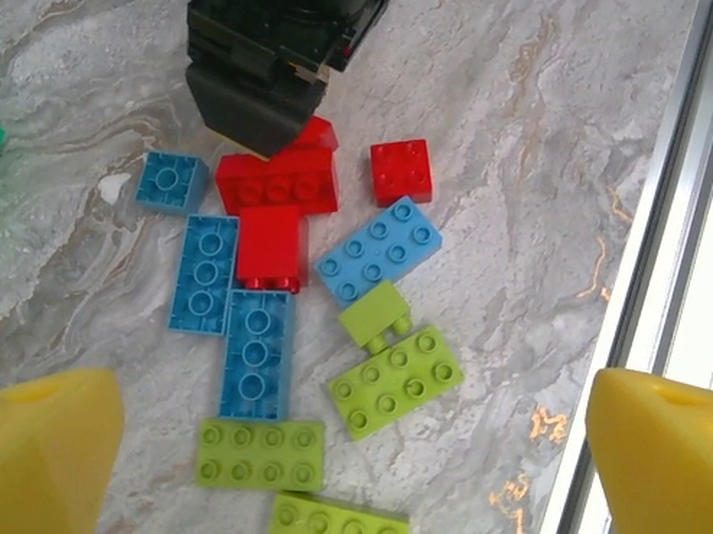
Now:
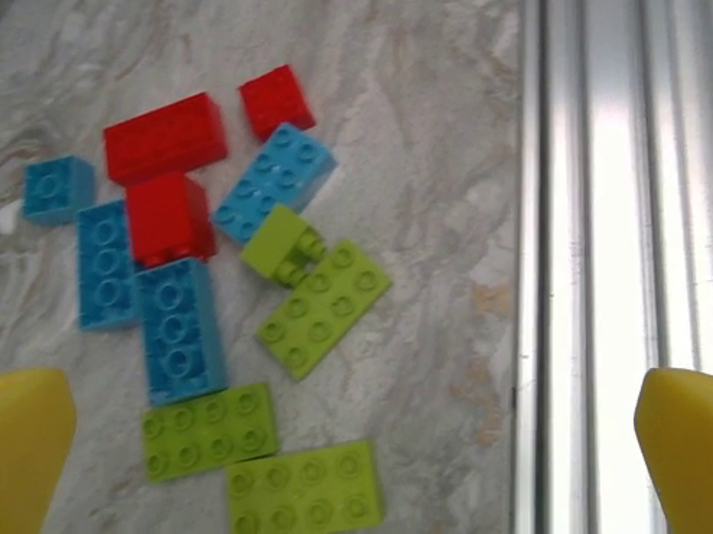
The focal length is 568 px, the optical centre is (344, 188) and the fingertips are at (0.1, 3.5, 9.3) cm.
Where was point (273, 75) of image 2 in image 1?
[408, 147]
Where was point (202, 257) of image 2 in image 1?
[293, 291]
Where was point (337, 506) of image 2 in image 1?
out of view
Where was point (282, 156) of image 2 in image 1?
[397, 230]
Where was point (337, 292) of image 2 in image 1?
[412, 373]
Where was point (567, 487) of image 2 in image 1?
out of view
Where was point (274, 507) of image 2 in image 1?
out of view
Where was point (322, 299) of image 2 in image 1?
[397, 375]
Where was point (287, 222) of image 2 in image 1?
[390, 301]
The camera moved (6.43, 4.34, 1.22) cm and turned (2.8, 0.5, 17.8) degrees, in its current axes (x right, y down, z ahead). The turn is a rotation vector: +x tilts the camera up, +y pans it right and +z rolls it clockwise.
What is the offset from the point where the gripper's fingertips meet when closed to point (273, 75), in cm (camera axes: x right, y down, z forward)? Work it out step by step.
Match in image 1: (408, 147)
Lens distortion: small
Without the rotation = (408, 147) rotated by (-2.8, -0.5, -17.8) degrees = (392, 158)
Shift in x = 392 - 273 = 119 px
Pixels from centre = 392 - 344 = 48 px
Depth = (focal length * move right - pixels from centre * move ahead) / shift = (568 * 6.43 - 48 * 1.22) / 119 = (3652.24 - 58.56) / 119 = 3593.68 / 119 = 30.2 cm
Right of the camera = (x - centre x) * depth / focal length = (273 - 344) * 30.2 / 568 = -3.8 cm
Down from the camera = (y - centre y) * depth / focal length = (75 - 188) * 30.2 / 568 = -6.0 cm
Offset = (right, down, depth) - fingertips = (-3.8, -6.0, 30.2) - (0.1, 3.5, 9.3) = (-3.9, -9.5, 20.9) cm
If I closed now, would that point be between the fingertips? no
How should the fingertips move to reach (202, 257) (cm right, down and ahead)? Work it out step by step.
Match in image 1: (293, 291)
Lens distortion: small
Without the rotation = (293, 291) rotated by (-2.8, -0.5, -17.8) degrees = (326, 331)
Shift in x = 326 - 202 = 124 px
Pixels from centre = 326 - 344 = -18 px
Depth = (focal length * move right - pixels from centre * move ahead) / shift = (568 * 6.43 - (-18) * 1.22) / 124 = (3652.24 - (-21.96)) / 124 = 3674.2 / 124 = 29.6 cm
Right of the camera = (x - centre x) * depth / focal length = (202 - 344) * 29.6 / 568 = -7.4 cm
Down from the camera = (y - centre y) * depth / focal length = (257 - 188) * 29.6 / 568 = 3.6 cm
Offset = (right, down, depth) - fingertips = (-7.4, 3.6, 29.6) - (0.1, 3.5, 9.3) = (-7.5, 0.1, 20.3) cm
If I closed now, would that point be between the fingertips? no
